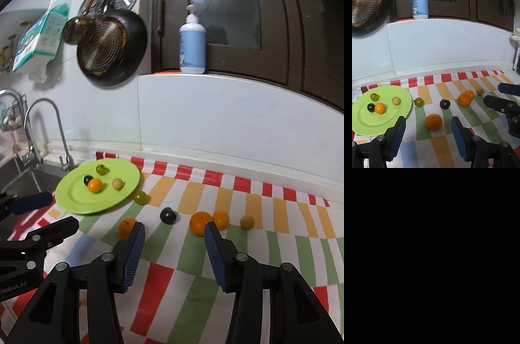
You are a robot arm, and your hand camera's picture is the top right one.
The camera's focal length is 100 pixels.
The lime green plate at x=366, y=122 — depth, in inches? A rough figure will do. 10 inches
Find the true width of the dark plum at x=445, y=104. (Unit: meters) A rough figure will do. 0.03 meters
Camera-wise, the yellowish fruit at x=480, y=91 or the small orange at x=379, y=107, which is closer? the small orange
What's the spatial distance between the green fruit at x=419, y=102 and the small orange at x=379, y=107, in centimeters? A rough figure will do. 12 centimeters
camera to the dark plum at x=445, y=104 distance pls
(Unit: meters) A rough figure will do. 0.28 meters
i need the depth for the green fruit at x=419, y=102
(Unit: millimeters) 297 millimeters
